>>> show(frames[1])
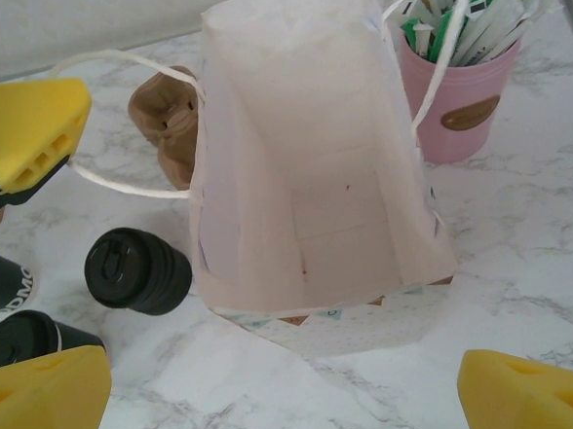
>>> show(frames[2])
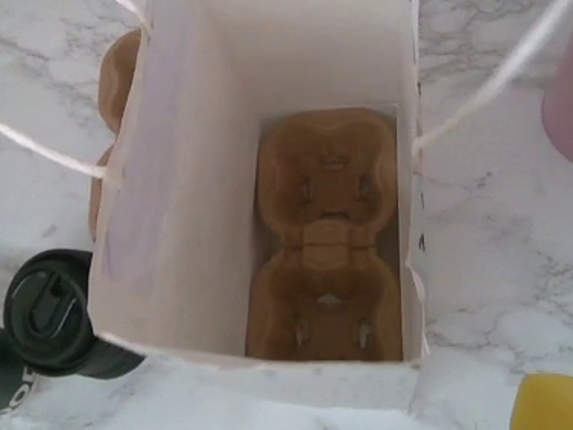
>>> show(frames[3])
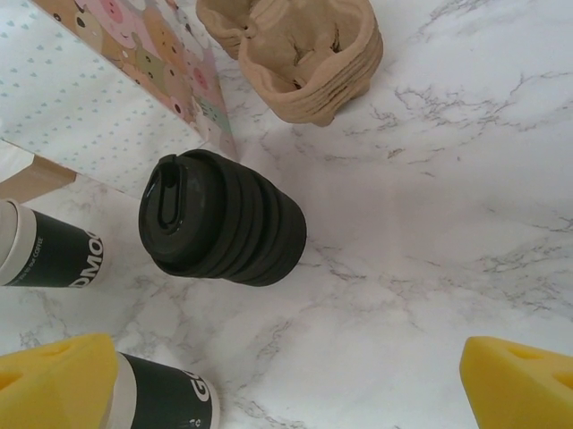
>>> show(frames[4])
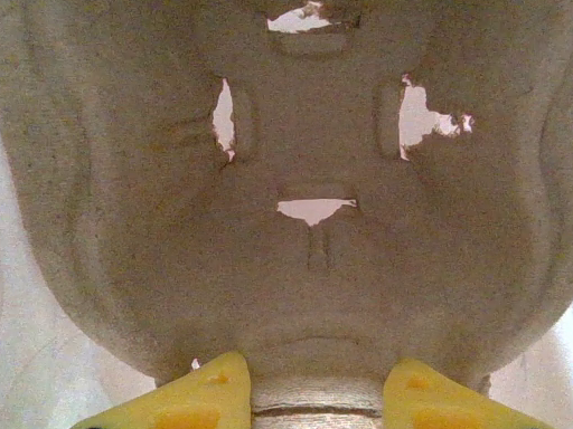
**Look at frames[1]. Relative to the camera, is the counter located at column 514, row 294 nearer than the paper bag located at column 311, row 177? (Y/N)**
Y

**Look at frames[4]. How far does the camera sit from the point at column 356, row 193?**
roughly 121mm

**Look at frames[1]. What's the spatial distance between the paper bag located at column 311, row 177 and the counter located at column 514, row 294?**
roughly 247mm

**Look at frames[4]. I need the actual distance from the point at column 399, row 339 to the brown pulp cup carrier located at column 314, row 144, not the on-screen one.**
roughly 57mm

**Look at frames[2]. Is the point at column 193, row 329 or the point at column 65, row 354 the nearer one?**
the point at column 193, row 329

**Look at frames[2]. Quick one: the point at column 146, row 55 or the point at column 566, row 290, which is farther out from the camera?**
the point at column 566, row 290

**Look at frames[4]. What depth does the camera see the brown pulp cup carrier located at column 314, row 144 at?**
roughly 120mm

